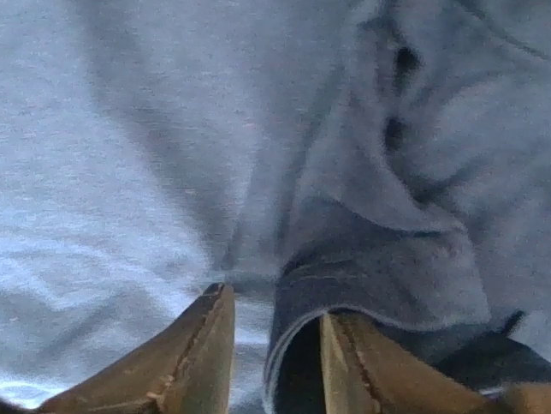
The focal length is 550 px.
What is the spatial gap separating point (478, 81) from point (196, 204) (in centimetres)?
7.1

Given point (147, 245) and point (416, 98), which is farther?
point (147, 245)

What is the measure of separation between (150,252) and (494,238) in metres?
0.089

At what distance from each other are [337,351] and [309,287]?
0.039 meters

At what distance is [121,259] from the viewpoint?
15.3 centimetres

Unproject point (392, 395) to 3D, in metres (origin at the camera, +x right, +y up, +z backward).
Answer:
(0.015, -0.025, -0.072)

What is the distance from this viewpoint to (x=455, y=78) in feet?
0.349

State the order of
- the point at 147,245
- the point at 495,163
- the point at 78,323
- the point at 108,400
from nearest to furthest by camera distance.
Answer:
the point at 108,400 < the point at 495,163 < the point at 147,245 < the point at 78,323

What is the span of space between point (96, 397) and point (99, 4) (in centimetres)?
7.0

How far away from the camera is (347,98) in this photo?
0.111 m

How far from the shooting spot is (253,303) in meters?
0.161

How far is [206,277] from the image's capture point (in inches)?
6.13

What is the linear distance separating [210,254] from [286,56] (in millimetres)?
63

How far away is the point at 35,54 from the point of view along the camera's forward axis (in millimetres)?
112

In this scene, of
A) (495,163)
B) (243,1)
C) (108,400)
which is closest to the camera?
(108,400)

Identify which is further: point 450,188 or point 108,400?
point 450,188

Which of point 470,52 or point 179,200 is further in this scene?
point 179,200

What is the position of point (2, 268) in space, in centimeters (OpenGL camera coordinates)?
(-8.1, -1.8, -16.3)

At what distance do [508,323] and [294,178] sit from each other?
0.076m

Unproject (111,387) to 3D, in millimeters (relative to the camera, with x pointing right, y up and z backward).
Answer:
(-24, -26, -78)

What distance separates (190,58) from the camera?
0.110m

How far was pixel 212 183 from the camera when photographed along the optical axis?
0.435ft

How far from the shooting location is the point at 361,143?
117mm
